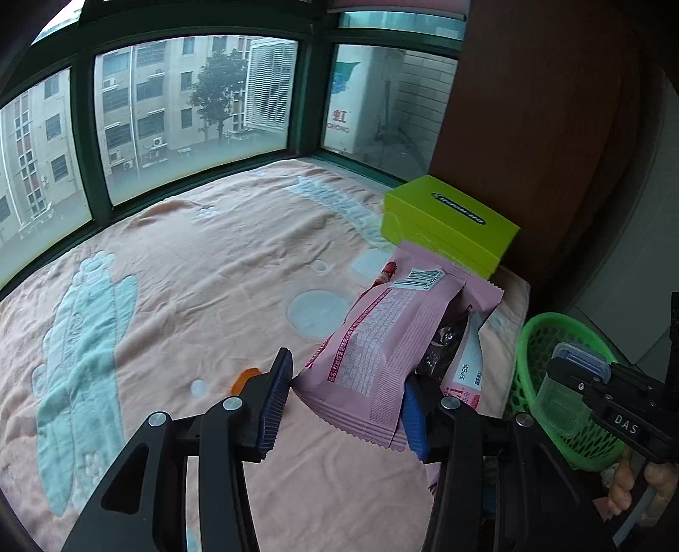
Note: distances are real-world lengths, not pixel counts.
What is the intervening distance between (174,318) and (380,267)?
10.88 inches

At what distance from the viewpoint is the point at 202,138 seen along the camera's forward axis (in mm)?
515

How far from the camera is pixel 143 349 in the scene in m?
0.237

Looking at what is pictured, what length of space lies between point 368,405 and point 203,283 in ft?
0.984

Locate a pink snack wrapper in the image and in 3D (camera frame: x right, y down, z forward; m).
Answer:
(382,348), at (0.019, 0.026, 0.112)

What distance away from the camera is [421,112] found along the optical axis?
94.3cm

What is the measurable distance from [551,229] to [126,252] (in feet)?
2.493

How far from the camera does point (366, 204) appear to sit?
54.0cm

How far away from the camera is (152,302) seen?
11.13 inches

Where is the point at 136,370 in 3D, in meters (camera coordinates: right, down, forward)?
(-0.227, 0.091, 0.217)

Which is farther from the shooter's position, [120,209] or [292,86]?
[292,86]

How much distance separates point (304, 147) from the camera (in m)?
0.738

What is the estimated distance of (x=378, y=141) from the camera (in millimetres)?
979

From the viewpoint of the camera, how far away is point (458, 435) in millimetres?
61

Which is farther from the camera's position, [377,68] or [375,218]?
[377,68]

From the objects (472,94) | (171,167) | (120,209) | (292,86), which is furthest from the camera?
(292,86)

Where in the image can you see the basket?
(530, 340)

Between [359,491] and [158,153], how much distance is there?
0.715 meters

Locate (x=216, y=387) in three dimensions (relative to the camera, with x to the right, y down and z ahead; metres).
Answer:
(-0.123, 0.099, 0.229)
